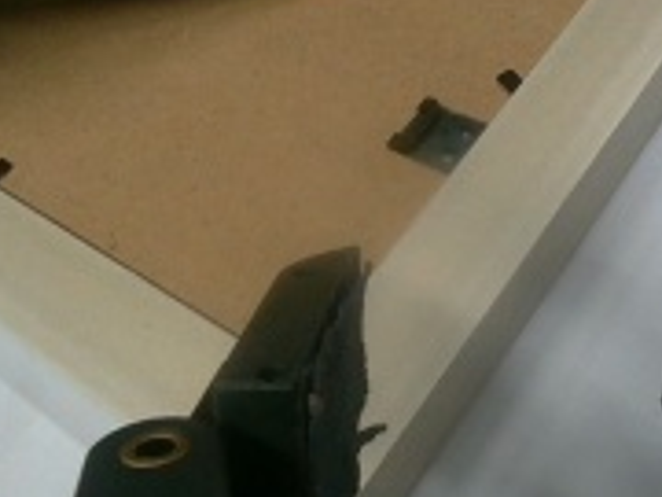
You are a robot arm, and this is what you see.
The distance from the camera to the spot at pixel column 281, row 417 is 71 millimetres.
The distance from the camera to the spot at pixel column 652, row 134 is 165 millimetres.
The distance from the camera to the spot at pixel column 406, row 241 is 146 millimetres.
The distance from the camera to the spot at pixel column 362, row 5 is 193 millimetres.
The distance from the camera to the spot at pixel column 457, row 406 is 139 millimetres.
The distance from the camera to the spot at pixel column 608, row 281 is 149 millimetres.
